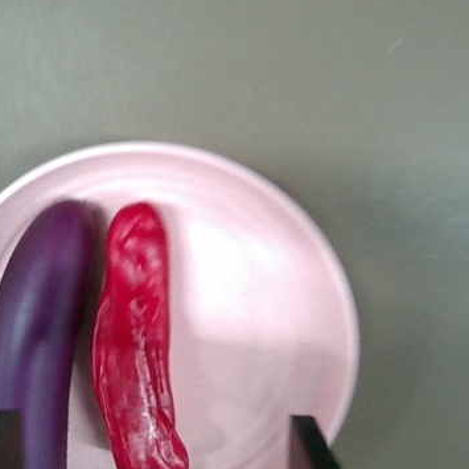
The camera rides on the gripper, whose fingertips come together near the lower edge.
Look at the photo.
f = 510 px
Which is closest to the gripper fingers — the pink plate at 264,316 or the purple eggplant at 41,296?
Answer:
Among the pink plate at 264,316 and the purple eggplant at 41,296, the end effector's fingertips are closer to the purple eggplant.
